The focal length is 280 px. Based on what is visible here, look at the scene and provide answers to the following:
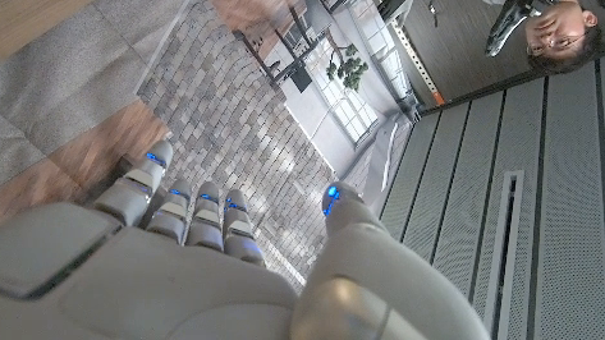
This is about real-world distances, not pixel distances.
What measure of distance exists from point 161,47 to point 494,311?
4.894 ft

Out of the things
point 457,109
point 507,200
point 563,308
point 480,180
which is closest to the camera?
point 563,308

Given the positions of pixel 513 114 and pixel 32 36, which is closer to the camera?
pixel 32 36

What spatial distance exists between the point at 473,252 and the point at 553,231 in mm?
293

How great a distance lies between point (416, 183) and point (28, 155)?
198.3 centimetres

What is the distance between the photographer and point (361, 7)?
973 millimetres

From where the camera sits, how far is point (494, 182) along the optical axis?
1683 mm

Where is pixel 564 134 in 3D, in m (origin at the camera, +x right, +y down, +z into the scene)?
(1.290, -0.158, 1.643)

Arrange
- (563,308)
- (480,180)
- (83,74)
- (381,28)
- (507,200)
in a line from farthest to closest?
(480,180)
(507,200)
(563,308)
(381,28)
(83,74)

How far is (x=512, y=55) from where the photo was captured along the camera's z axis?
6.752 feet

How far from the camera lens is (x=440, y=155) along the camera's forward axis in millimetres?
2064

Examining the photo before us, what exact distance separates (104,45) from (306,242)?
561mm

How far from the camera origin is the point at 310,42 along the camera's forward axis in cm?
83.1

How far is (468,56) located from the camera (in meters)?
2.151

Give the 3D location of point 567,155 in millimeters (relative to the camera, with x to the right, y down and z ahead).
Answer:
(1233, -60, 1555)

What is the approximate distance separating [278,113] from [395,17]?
2.170 ft

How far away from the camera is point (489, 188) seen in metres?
1.679

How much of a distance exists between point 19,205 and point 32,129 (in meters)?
0.103

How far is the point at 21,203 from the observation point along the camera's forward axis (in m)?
0.342

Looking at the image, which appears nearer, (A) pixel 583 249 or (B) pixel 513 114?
(A) pixel 583 249

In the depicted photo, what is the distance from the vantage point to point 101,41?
445 millimetres

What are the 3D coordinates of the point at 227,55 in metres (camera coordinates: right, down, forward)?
(-0.175, -0.240, 0.632)
